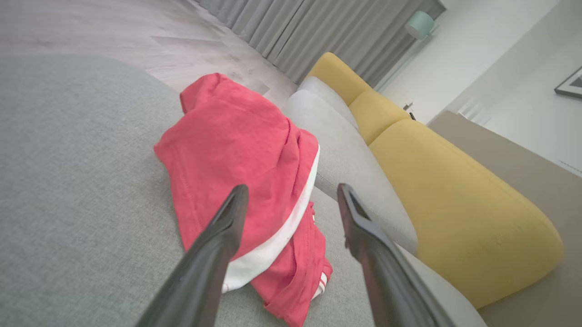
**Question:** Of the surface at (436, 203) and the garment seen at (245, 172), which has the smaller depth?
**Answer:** garment seen at (245, 172)

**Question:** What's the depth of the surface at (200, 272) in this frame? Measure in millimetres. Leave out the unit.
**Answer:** 63

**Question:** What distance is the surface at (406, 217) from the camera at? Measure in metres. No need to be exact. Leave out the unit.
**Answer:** 0.82

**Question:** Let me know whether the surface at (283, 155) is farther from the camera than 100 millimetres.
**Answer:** yep

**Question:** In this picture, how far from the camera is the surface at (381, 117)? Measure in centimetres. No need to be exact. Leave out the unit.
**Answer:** 176

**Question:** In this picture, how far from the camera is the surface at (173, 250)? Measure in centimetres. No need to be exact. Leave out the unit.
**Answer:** 18

